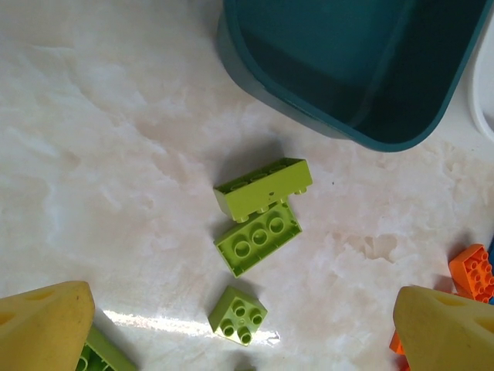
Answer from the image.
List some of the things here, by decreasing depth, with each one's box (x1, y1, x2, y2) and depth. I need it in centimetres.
1. orange toy brick: [449, 244, 494, 303], 30.4 cm
2. teal plastic bin: [218, 0, 493, 151], 25.3 cm
3. green toy brick: [215, 202, 302, 277], 23.3 cm
4. green toy brick: [208, 286, 268, 346], 22.0 cm
5. green toy brick: [214, 158, 313, 223], 20.1 cm

